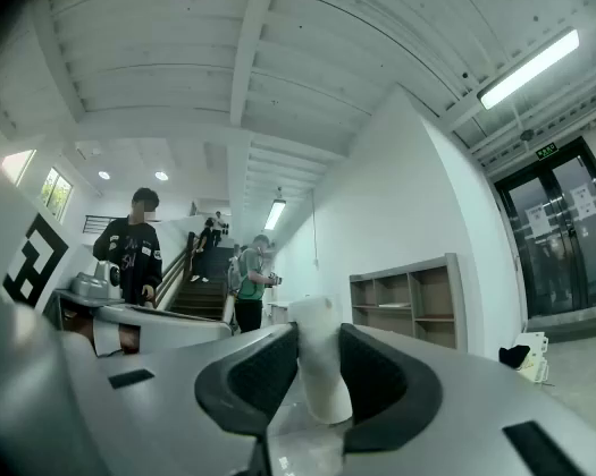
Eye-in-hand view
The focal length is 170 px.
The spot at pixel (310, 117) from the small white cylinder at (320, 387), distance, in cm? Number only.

210.4

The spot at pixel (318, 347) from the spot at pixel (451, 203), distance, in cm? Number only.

111.7

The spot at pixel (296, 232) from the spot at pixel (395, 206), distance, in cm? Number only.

233.4

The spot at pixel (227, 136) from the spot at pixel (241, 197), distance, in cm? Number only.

127.0

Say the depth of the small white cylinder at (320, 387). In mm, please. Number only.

101

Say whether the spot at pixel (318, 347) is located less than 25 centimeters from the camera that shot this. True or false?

true

